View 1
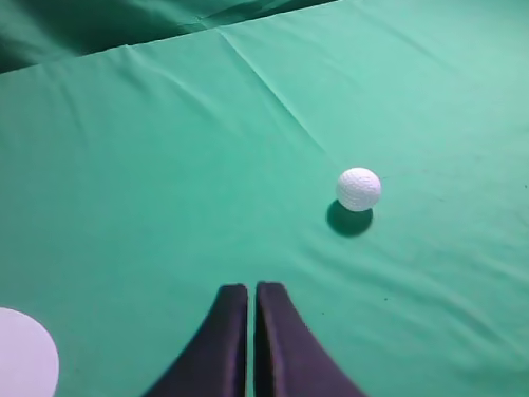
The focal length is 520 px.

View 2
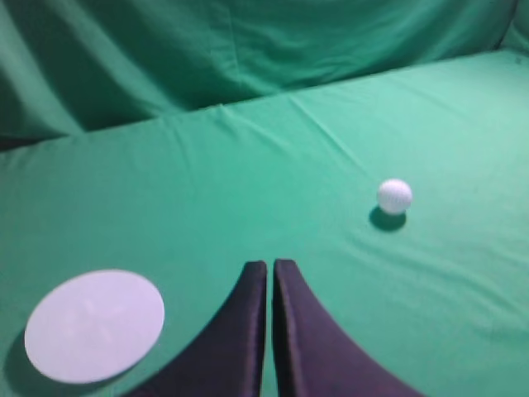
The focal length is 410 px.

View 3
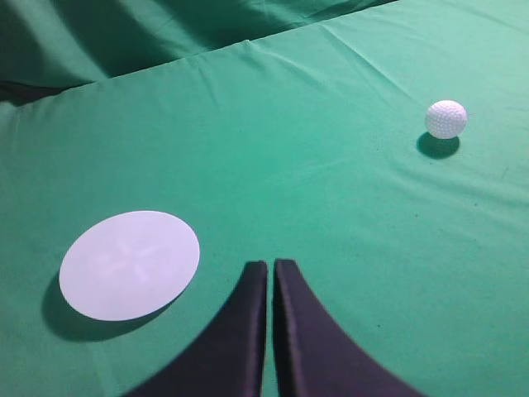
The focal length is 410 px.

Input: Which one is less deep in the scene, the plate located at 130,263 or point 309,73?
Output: Going with the plate located at 130,263.
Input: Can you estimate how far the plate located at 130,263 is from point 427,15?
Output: I'd say 610 millimetres.
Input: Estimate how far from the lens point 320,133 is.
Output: 477 millimetres or so.
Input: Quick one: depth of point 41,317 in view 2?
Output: It's 375 millimetres away.
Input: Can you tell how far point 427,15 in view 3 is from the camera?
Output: Roughly 677 millimetres.
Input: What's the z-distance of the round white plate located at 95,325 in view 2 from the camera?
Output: Estimated at 373 millimetres.
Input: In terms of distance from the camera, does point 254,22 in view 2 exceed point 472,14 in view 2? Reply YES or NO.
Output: NO
